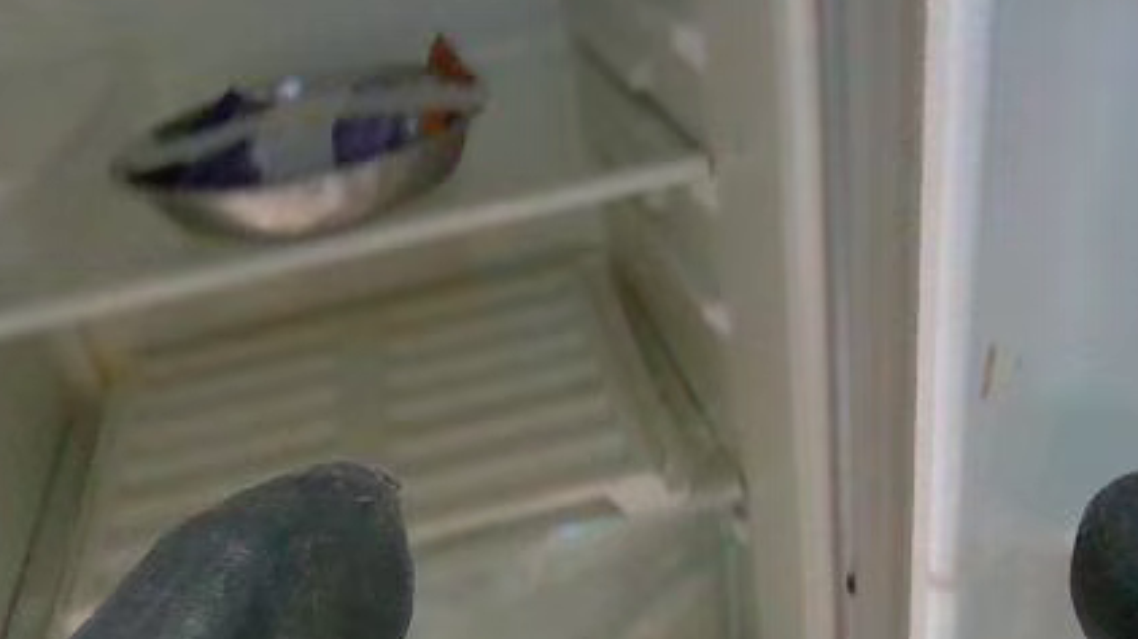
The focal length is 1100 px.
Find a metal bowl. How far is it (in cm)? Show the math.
Position in the image: (297, 138)
Edge pixels: (148, 194), (480, 111)
Size in pixels = √((480 - 148)² + (194 - 111)²) = 342 px
Actual size ≈ 14.4 cm
Depth = focal length × actual size / size in pixels = 1100 × 14.4 / 342 = 46.3 cm
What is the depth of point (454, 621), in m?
0.595
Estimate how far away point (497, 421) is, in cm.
62.0
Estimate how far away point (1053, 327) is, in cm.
33.0
